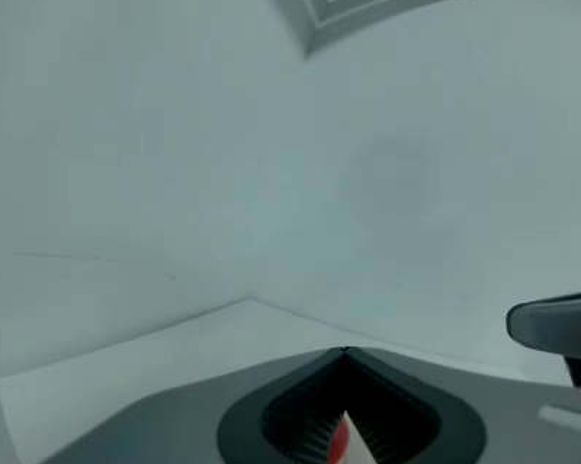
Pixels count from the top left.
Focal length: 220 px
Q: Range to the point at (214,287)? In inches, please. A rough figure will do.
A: 21 inches
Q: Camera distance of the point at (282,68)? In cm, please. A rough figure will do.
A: 58 centimeters
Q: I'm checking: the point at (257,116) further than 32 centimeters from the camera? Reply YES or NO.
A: YES
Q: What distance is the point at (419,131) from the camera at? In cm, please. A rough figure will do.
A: 49 centimeters
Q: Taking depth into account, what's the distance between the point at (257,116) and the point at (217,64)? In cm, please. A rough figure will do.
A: 17 centimeters
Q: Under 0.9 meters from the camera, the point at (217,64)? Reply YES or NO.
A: YES
